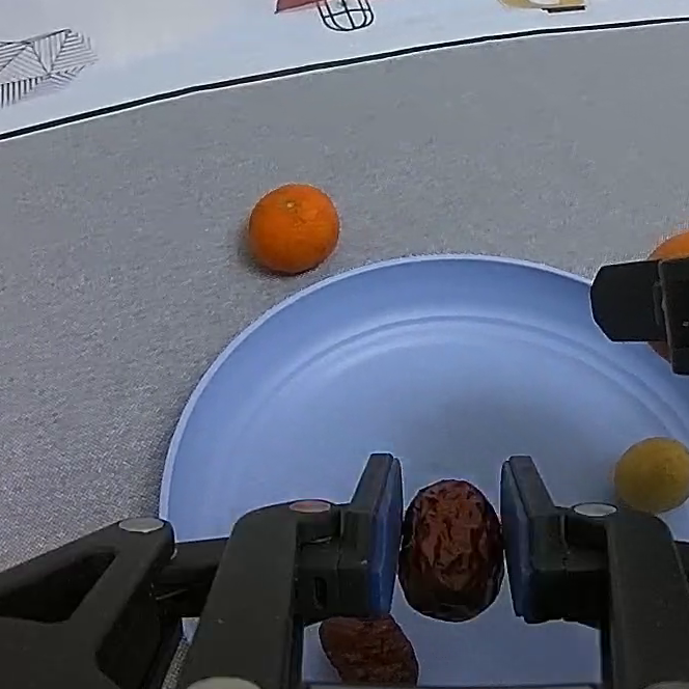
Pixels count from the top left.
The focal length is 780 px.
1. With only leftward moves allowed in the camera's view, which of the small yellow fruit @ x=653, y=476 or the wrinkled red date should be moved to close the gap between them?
the small yellow fruit
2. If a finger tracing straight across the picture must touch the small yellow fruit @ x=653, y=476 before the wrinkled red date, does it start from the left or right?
right
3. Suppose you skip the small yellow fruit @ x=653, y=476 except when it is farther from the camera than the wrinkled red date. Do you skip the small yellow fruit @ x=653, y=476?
no
